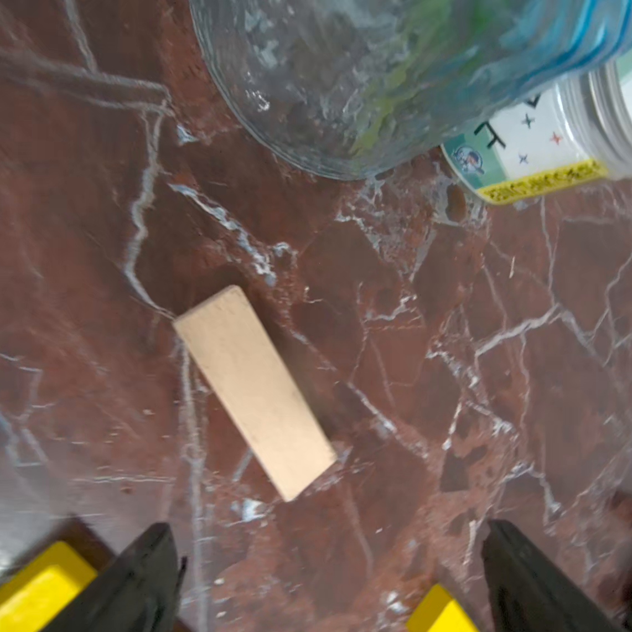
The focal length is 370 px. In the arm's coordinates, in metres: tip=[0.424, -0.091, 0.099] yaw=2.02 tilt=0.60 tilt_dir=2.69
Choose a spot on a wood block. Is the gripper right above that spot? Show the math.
Wood block: at (219, 330)
Going straight down, the gripper lands at: (250, 439)
Gap right in the image ≈ -0.012 m
Gap up in the image ≈ 0.045 m
Image right, in the arm's axes = (cos(yaw), sin(yaw)) = (cos(2.02), sin(2.02)) = (-0.434, 0.901)
Image up, in the arm's axes = (-sin(yaw), cos(yaw)) = (-0.901, -0.434)
Move = gap right × image right + gap up × image up = -0.012 × (-0.434, 0.901) + 0.045 × (-0.901, -0.434) = (-0.035, -0.030) m
Goal = tip + move = (0.424, -0.091) + (-0.035, -0.030) = (0.389, -0.121) m
Length of the move = √((-0.035)² + (-0.030)²) = 0.046 m
Lined up (within 0.02 m)? 0.046 ≥ 0.02, so no
